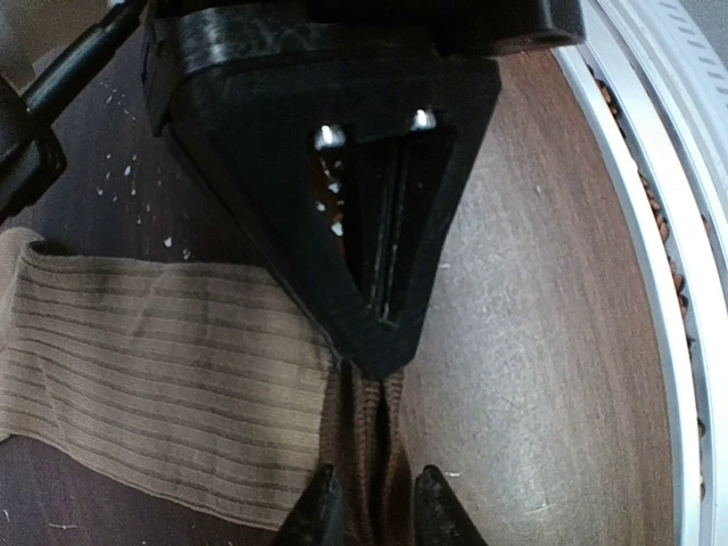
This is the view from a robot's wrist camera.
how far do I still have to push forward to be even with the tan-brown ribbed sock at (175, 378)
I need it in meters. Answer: 0.025 meters.
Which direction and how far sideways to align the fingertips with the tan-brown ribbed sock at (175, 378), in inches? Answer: 2.6 inches to the left.
